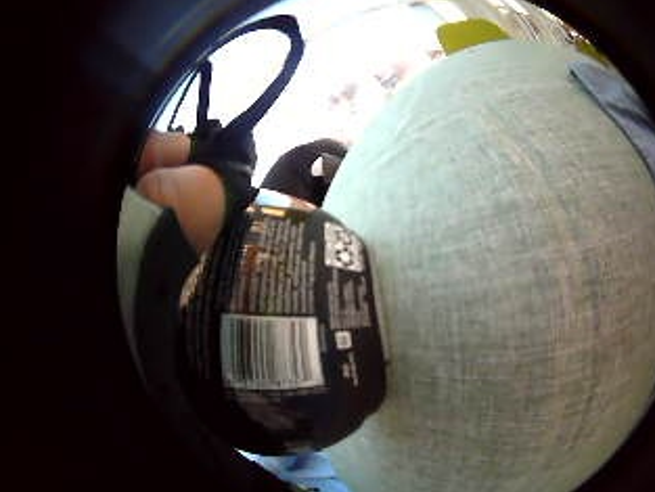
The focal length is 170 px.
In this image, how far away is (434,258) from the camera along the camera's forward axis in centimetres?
7.9

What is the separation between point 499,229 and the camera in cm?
4.8

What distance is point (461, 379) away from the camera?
46 mm

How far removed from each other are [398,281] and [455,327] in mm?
45

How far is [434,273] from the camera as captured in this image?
77mm

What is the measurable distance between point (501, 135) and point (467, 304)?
3.93 inches

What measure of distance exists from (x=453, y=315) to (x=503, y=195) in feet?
0.213

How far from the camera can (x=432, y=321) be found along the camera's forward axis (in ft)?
0.228

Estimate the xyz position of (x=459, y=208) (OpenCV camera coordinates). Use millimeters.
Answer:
(67, -21, 69)

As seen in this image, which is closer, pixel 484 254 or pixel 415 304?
pixel 484 254

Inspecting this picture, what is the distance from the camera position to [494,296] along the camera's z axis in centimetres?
4.6

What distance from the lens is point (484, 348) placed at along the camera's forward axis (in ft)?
0.137

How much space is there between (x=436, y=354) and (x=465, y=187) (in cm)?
9.2

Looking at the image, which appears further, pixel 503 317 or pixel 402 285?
pixel 402 285

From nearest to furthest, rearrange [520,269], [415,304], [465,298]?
[520,269]
[465,298]
[415,304]

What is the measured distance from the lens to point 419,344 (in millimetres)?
72

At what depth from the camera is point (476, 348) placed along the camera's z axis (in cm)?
4.5

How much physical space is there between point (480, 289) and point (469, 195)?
5.0 cm

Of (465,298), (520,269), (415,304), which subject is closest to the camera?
(520,269)

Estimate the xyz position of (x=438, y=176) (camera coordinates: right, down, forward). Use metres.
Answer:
(0.065, -0.044, 0.084)

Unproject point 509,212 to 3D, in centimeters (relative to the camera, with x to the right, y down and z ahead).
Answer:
(7.8, -1.6, 4.4)
